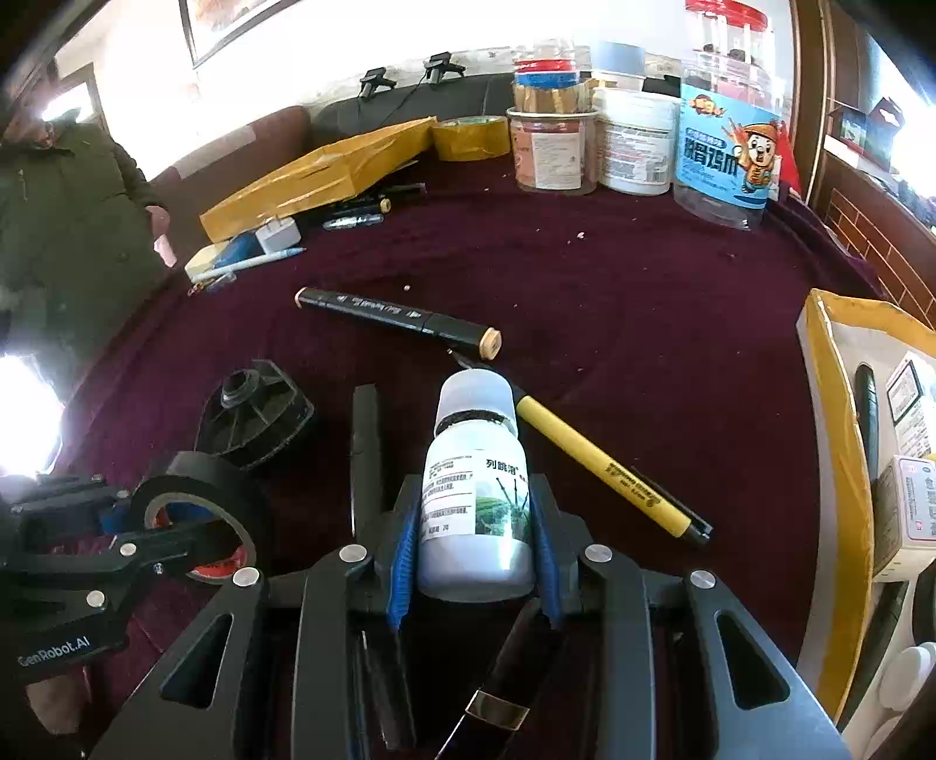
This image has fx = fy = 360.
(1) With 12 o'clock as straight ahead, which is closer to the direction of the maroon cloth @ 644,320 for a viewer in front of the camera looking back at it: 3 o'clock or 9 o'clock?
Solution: 9 o'clock.
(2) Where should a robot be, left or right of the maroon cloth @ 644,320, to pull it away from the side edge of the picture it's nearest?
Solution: Left.
